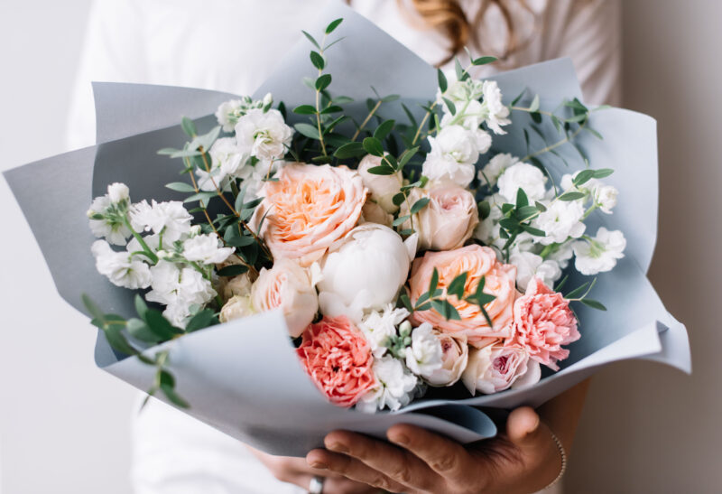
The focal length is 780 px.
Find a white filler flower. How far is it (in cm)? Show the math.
Location: (599, 252)
Opposite edges: (574, 265), (624, 237)
Span in the image = √((624 - 574)² + (265 - 237)²) = 57 px
True span ≈ 4.5 cm
Depth = focal length · true span / span in the image = 780 · 4.5 / 57 = 61.6 cm
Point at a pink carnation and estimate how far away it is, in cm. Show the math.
Location: (337, 359)
Opposite edges: (319, 321), (356, 401)
Span in the image = √((356 - 319)² + (401 - 321)²) = 88 px
True span ≈ 6.1 cm
Depth = focal length · true span / span in the image = 780 · 6.1 / 88 = 54.1 cm
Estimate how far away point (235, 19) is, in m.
0.822
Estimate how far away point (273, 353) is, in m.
0.470
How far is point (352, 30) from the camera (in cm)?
64.8
